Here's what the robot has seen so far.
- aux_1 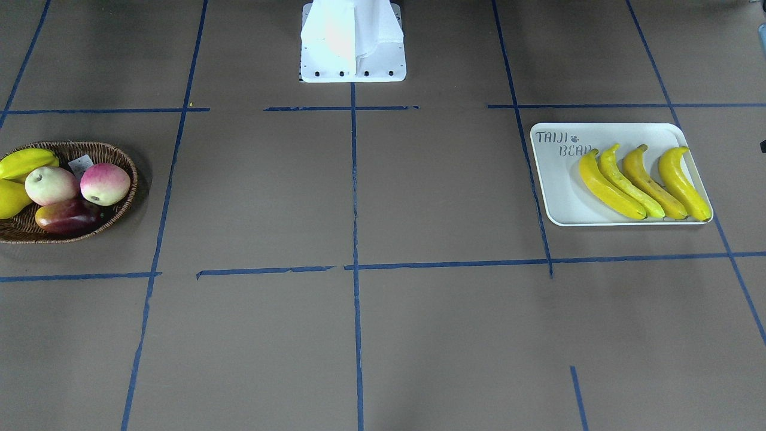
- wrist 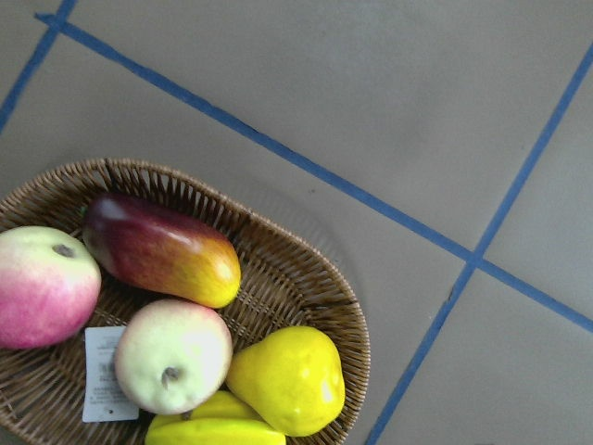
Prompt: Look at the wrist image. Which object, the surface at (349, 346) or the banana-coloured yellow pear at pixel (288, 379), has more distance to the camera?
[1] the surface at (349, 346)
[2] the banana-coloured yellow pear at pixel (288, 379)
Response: [1] the surface at (349, 346)

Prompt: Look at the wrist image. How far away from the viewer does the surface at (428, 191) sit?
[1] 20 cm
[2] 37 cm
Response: [2] 37 cm

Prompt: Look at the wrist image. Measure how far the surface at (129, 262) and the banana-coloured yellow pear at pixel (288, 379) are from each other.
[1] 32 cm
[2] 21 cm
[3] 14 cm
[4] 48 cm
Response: [3] 14 cm

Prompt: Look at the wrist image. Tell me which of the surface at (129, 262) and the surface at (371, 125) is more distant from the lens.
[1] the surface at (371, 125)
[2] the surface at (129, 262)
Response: [1] the surface at (371, 125)

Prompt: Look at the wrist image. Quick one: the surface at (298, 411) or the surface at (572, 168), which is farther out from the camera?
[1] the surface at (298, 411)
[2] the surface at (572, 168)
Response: [2] the surface at (572, 168)

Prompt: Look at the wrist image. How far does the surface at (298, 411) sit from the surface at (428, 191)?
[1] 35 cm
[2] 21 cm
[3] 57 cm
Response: [2] 21 cm

